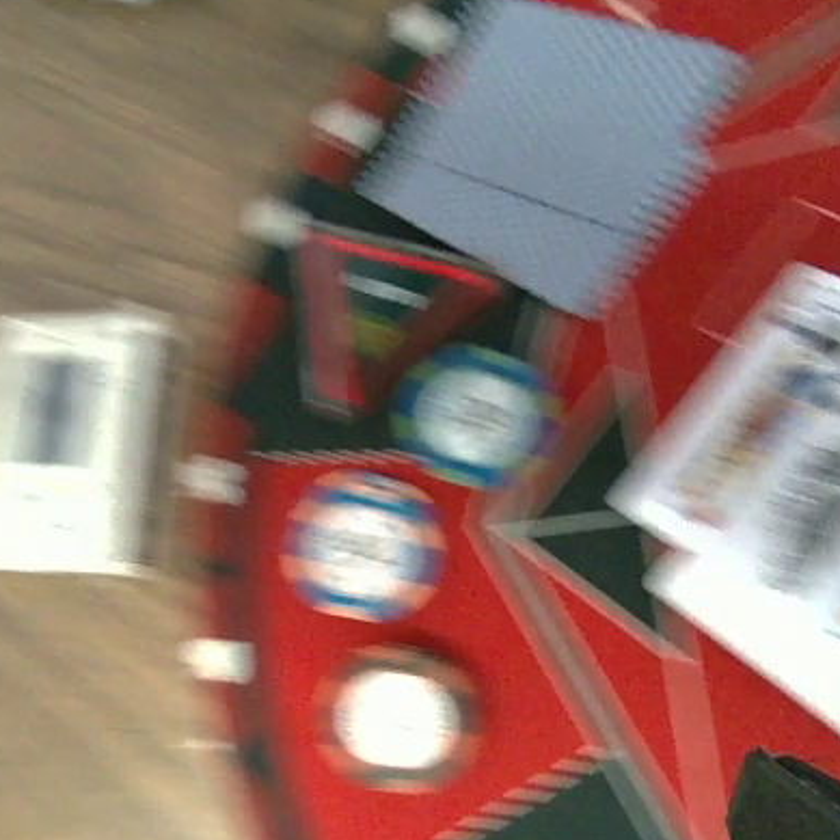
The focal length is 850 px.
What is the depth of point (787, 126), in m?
0.24
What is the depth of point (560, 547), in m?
0.24
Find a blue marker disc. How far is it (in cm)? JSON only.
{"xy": [476, 407], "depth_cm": 23.9}
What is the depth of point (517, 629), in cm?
23.6
